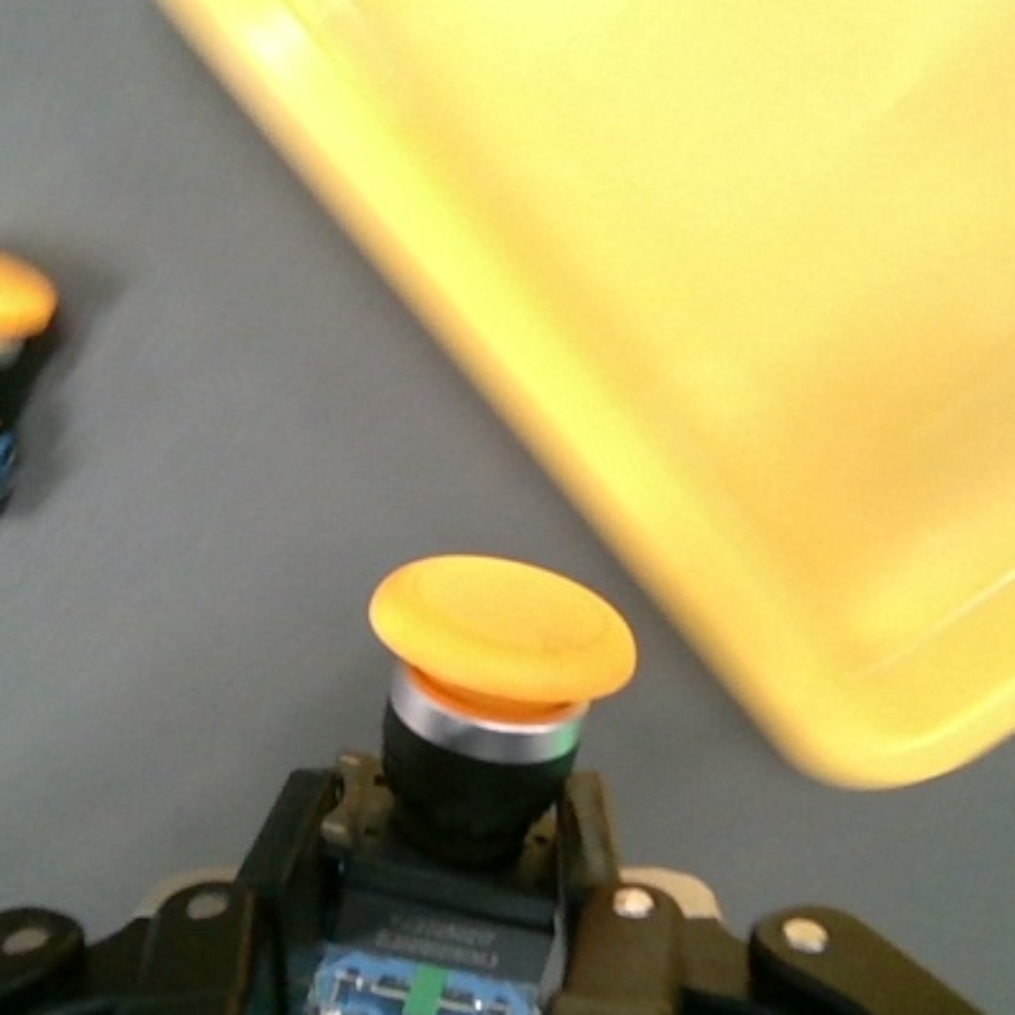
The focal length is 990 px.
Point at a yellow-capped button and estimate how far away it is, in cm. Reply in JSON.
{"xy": [489, 629], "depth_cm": 13.8}
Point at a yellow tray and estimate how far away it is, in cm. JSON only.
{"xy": [845, 217], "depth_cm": 27.3}
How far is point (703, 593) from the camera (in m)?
0.279
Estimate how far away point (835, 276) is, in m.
0.278
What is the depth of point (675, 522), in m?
0.275
